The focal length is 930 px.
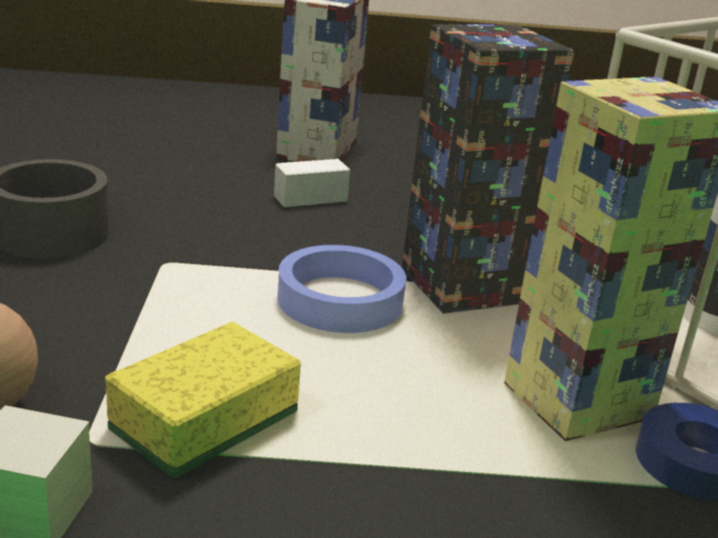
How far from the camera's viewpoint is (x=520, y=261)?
705mm

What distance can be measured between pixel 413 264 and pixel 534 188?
0.118 meters

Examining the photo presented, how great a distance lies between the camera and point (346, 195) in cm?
87.9

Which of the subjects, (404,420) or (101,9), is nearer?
(404,420)

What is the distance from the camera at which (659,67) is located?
2.132 feet

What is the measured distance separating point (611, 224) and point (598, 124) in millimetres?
55

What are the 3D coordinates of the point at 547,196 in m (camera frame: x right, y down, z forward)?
(0.112, -0.043, 0.554)

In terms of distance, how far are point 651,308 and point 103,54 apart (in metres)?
0.854

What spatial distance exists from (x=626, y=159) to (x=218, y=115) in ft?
2.228

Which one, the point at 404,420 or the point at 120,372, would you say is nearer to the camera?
the point at 120,372

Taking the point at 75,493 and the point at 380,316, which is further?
the point at 380,316

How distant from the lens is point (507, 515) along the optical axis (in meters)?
0.506

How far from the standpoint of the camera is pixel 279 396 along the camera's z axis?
55.2 centimetres

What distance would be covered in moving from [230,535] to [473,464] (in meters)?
0.151

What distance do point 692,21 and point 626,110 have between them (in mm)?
211

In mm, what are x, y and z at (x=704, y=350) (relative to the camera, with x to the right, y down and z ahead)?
(256, 60, 686)

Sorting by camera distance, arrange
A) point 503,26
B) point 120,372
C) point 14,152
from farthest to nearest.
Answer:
point 14,152, point 503,26, point 120,372

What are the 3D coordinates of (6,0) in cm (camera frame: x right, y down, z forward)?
(-43.2, -33.0, 114.0)

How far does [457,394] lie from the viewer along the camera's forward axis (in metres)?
0.605

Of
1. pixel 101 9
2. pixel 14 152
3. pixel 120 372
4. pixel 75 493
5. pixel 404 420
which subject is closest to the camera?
pixel 75 493

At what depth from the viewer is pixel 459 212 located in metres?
0.663

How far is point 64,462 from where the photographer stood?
17.74 inches

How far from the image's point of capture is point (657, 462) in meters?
0.541
